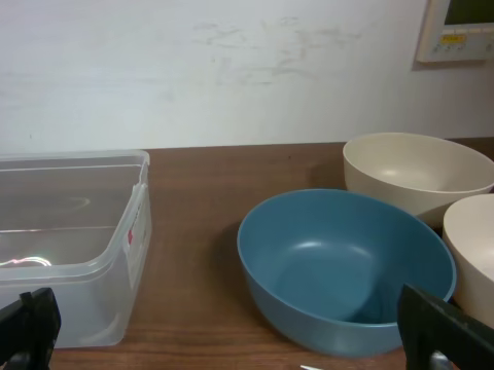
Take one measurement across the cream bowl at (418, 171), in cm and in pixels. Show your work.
Real span: about 16.6 cm
Edge pixels: (348, 142), (470, 196)
Span in pixels = sqrt((470 - 348)^2 + (196 - 142)^2) = 133 px
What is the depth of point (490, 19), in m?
0.542
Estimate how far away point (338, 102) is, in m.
0.606
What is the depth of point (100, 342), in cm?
26.5
